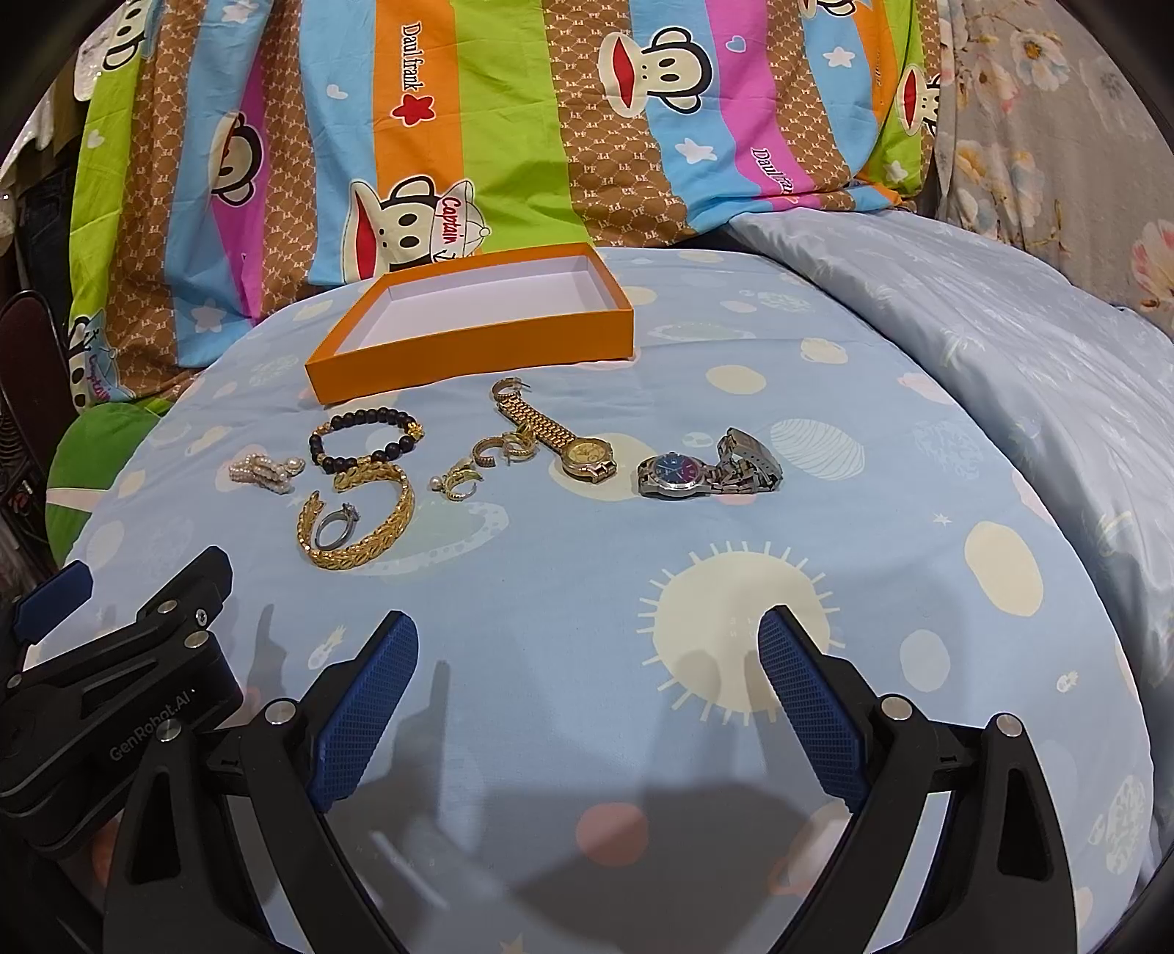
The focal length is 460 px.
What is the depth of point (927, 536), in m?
0.157
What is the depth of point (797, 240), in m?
0.403
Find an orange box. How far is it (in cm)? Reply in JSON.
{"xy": [552, 303], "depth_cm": 34.8}
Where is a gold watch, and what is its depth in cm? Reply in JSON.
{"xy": [588, 459], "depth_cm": 19.7}
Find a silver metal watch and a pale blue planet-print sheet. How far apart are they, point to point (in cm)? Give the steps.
Silver metal watch: at (748, 468), depth ≈ 17.6 cm
Pale blue planet-print sheet: at (588, 770), depth ≈ 11.0 cm
Offset across the image ≈ 10.8 cm
Depth offset = 17.6 - 11.0 = 6.6 cm
Straight-line distance = √(offset across the image² + depth offset²) = √(10.8² + 6.6²) = 12.7 cm
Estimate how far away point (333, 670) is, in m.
0.081
